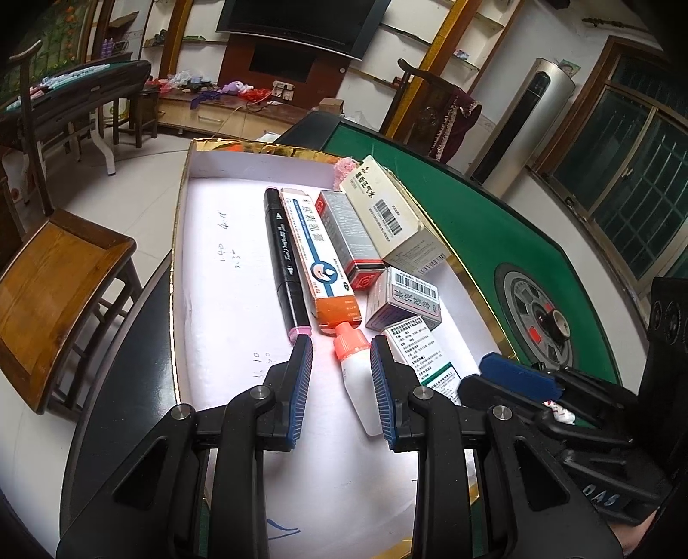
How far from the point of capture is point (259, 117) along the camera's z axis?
158.8 cm

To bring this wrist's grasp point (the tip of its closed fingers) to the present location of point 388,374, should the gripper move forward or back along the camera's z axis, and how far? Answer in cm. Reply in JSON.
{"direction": "back", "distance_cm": 3.9}

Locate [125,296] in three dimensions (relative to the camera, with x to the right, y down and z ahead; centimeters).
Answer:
(-53.6, 3.8, 49.9)

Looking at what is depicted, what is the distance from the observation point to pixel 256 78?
168.6 cm

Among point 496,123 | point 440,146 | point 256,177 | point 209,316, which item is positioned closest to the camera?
point 209,316

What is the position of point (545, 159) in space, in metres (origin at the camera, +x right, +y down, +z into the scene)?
(1.652, -0.979, 1.481)

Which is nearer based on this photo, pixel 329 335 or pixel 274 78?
pixel 329 335

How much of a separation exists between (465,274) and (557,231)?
1778 millimetres

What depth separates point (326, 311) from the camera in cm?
16.4

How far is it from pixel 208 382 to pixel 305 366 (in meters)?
0.06

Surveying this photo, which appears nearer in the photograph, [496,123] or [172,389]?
[172,389]

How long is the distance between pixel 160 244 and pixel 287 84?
66.28 inches

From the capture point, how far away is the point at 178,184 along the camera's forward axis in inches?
51.67

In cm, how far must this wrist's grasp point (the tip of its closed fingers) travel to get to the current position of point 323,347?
3.9

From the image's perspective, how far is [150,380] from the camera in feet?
0.36

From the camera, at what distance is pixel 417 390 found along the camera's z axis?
0.259 feet

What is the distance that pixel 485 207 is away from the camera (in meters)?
0.54

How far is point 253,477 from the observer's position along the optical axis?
1.86 inches

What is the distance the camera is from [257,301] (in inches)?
6.57

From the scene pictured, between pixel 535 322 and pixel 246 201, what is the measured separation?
1.334ft

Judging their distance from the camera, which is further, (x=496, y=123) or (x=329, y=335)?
(x=496, y=123)

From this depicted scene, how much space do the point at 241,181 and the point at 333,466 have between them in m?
0.25

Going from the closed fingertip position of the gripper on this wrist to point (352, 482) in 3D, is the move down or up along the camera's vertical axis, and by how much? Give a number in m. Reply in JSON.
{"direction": "down", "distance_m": 0.079}

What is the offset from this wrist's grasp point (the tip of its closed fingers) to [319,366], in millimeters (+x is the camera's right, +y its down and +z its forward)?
(-13, 18, 28)

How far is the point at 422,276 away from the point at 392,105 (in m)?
1.01

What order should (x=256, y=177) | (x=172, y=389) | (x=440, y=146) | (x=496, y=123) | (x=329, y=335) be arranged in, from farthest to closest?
(x=496, y=123) → (x=440, y=146) → (x=256, y=177) → (x=329, y=335) → (x=172, y=389)

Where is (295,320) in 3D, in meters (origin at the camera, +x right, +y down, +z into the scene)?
(-0.027, 0.023, 0.155)
